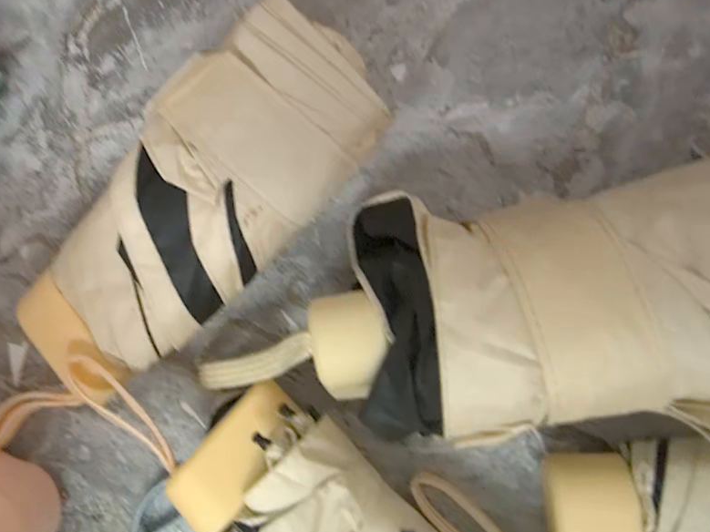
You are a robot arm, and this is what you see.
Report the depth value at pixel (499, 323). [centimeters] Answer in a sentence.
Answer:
Pixel (499, 323) has a depth from the camera of 18.8 cm.
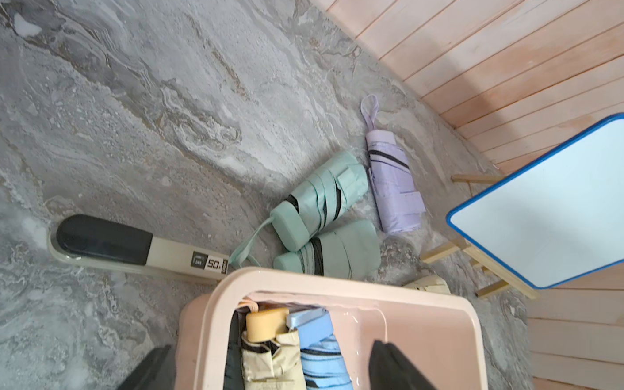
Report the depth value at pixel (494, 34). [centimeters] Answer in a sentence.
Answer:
Pixel (494, 34) has a depth from the camera of 56.4 cm.
